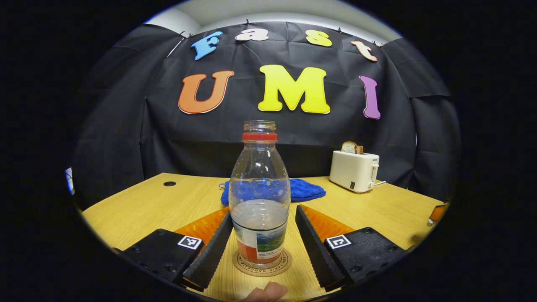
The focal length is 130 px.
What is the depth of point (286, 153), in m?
0.569
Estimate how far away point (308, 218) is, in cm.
11.4
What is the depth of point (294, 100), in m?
0.549
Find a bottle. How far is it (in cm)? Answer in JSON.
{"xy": [260, 186], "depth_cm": 10.1}
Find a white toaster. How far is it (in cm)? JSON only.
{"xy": [355, 167], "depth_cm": 40.4}
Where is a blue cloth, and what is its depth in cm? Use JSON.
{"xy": [306, 191], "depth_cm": 38.7}
